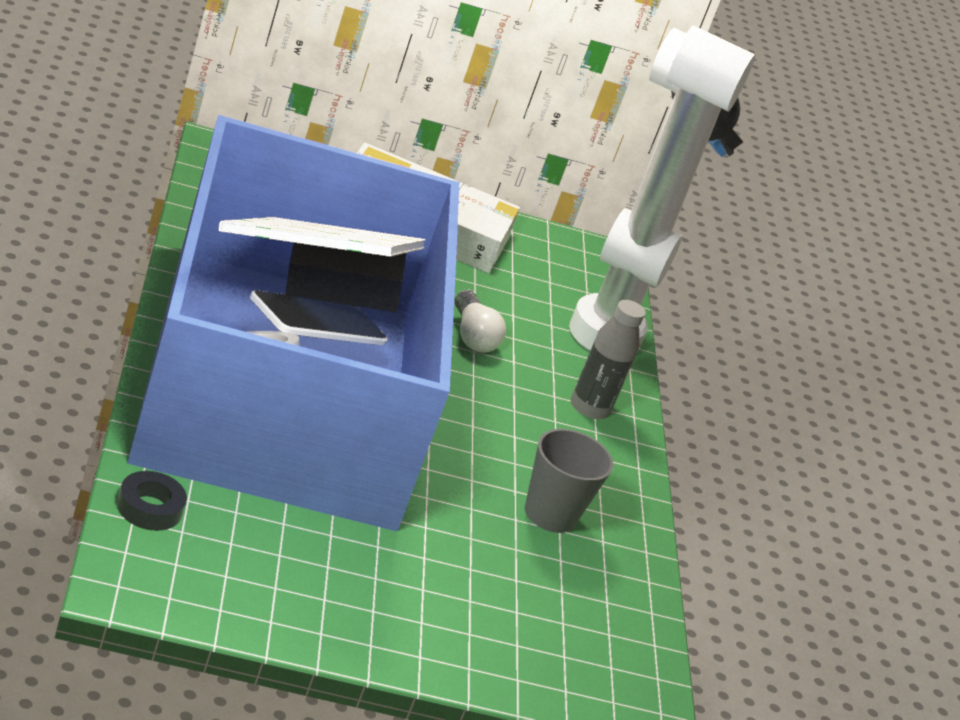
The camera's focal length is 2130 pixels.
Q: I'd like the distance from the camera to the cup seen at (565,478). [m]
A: 2.03m.
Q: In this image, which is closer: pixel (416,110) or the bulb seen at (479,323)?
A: The bulb seen at (479,323).
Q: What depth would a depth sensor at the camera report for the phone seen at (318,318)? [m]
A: 2.10m.
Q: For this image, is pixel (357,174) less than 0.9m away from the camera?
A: No.
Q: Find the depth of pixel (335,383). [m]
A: 1.92m.
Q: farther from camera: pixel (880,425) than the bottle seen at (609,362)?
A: Yes.
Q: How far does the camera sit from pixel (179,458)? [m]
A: 1.97m.
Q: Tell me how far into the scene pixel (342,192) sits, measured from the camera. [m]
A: 2.23m.
